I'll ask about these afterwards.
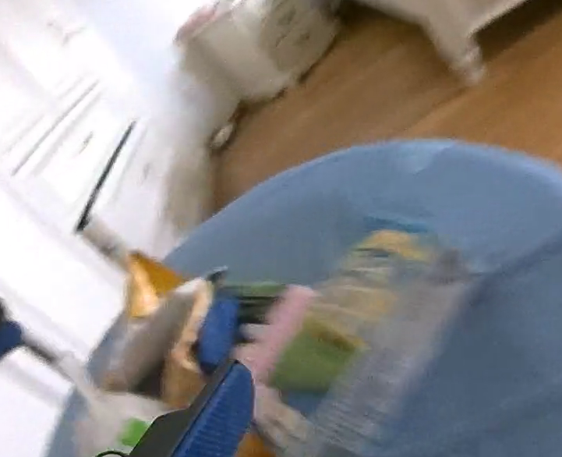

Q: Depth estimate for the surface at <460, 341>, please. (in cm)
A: approximately 20.9 cm
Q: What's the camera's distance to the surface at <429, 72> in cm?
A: approximately 167.0 cm
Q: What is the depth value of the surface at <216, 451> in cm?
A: approximately 9.6 cm
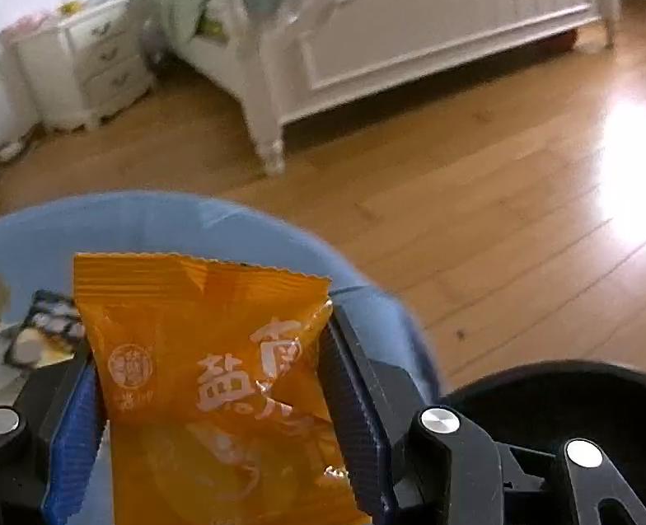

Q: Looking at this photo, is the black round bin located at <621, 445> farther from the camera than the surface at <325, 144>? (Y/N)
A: N
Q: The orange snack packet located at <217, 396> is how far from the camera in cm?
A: approximately 10.4 cm
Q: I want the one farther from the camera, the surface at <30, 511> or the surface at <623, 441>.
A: the surface at <623, 441>
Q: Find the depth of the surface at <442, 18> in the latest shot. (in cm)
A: approximately 163.2 cm
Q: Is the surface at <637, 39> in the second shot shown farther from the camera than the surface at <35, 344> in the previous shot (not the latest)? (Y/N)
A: Y
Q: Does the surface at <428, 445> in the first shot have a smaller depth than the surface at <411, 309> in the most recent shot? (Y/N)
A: Y
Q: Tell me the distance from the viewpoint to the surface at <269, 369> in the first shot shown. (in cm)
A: approximately 22.3 cm
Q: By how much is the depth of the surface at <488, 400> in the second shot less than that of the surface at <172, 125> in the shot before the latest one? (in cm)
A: 211.7 cm
